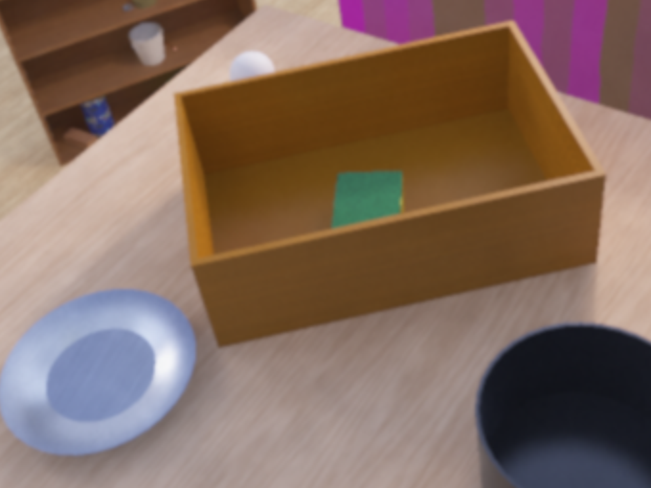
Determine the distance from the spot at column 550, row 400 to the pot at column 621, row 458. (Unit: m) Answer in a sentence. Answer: From the spot at column 550, row 400 to the pot at column 621, row 458 it is 0.076 meters.
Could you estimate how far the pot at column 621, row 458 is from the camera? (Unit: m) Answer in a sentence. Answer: The pot at column 621, row 458 is at a depth of 0.781 meters.
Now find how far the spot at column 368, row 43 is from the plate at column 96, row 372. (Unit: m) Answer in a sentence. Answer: The direct distance between the plate at column 96, row 372 and the spot at column 368, row 43 works out to 0.576 meters.
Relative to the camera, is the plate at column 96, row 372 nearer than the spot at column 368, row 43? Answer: Yes.
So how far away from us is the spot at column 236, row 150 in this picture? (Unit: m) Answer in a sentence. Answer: The spot at column 236, row 150 appears at a camera distance of 1.073 meters.
